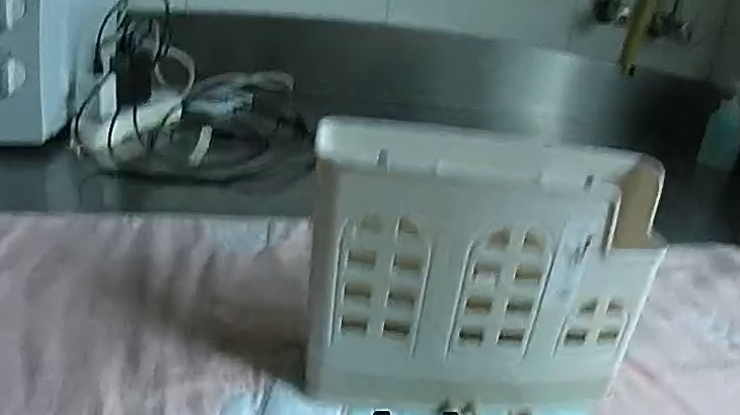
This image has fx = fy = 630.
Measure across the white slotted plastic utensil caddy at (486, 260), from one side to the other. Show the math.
Physical span ≈ 15.3 cm
Edge pixels: (480, 402), (493, 134)
Apparent span = √((493 - 480)² + (402 - 134)²) = 268 px
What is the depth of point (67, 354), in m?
0.331
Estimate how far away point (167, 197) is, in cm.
57.0
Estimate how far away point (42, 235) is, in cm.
44.1
